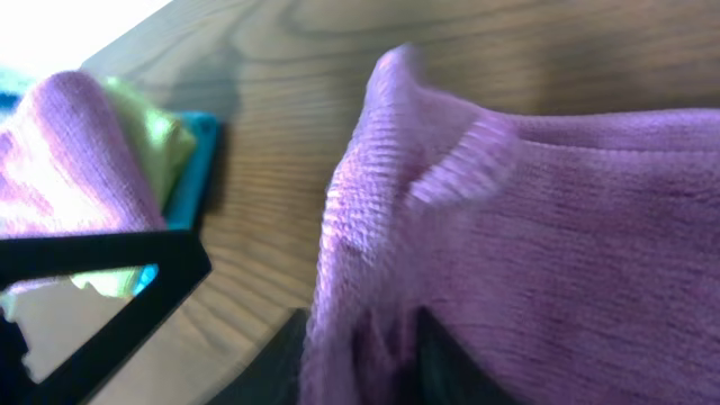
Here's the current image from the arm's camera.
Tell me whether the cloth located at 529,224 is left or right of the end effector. right
